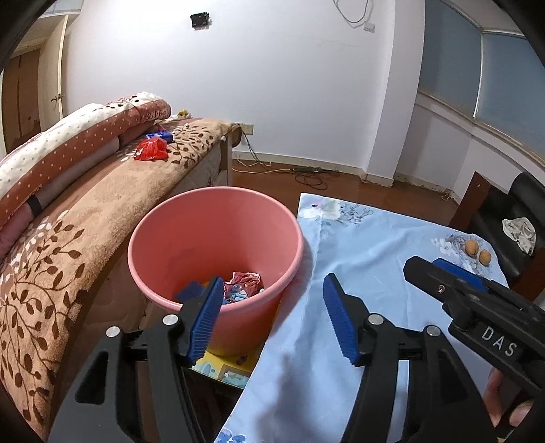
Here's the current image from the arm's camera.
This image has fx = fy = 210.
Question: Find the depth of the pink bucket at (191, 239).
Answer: The camera is separated from the pink bucket at (191, 239) by 35.9 cm.

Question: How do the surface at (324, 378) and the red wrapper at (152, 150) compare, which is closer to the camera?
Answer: Of the two, the surface at (324, 378) and the red wrapper at (152, 150), the one nearest the camera is the surface at (324, 378).

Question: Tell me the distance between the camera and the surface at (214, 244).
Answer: The depth at the surface at (214, 244) is 38.4 cm.

